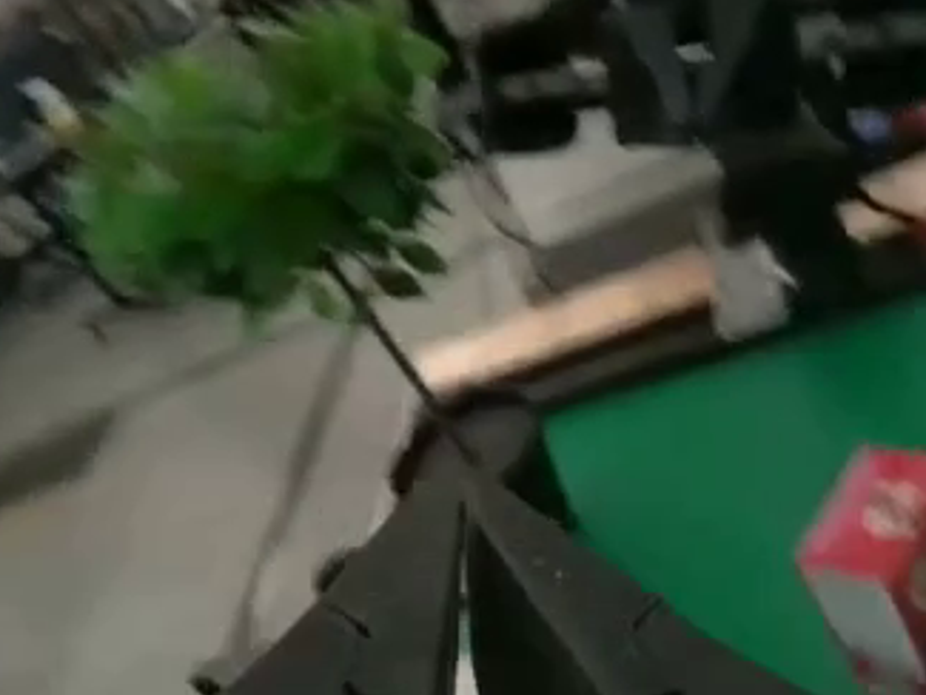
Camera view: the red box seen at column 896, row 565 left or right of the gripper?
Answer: Right.
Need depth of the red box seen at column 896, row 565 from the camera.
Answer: 38.0 centimeters.
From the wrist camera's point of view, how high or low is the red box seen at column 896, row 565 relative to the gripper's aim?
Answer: 15.4 centimeters down.
